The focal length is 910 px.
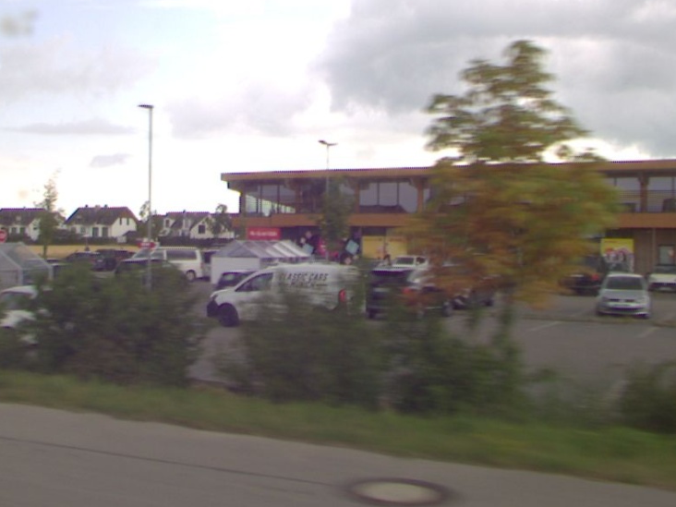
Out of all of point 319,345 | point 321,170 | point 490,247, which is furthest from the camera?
point 321,170

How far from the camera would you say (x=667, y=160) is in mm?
67400

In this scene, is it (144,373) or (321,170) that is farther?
(321,170)

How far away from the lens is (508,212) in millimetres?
12016

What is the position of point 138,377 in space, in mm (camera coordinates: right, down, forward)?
(-2702, 1606, 12079)

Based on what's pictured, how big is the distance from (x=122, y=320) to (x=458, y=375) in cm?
482

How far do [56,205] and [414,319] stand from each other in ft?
107

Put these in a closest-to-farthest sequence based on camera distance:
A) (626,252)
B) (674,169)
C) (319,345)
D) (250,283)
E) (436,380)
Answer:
(319,345)
(436,380)
(250,283)
(626,252)
(674,169)

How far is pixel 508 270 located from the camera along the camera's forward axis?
476 inches

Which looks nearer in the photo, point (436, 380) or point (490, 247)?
point (436, 380)

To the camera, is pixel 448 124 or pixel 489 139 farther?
pixel 448 124

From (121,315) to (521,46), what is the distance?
663 centimetres

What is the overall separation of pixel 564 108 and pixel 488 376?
12.7 ft

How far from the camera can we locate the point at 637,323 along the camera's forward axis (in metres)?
30.9

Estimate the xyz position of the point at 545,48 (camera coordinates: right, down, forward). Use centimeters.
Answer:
(283, -274, 1281)

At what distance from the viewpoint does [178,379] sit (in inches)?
543

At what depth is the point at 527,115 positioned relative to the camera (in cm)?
1264

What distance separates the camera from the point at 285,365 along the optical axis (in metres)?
10.5

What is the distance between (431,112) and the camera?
1315 cm

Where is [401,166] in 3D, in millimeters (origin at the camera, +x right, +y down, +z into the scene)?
(4995, -6838, 74740)

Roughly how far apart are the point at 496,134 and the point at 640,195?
61492mm

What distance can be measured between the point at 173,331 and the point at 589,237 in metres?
6.33

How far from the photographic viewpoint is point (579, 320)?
31607mm
